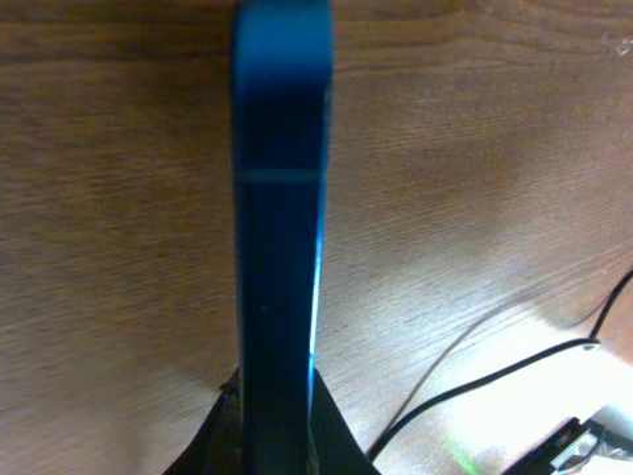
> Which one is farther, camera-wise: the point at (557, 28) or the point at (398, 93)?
the point at (557, 28)
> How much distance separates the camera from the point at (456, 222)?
195 mm
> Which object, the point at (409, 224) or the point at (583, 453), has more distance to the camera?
the point at (583, 453)
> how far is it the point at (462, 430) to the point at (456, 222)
222 mm
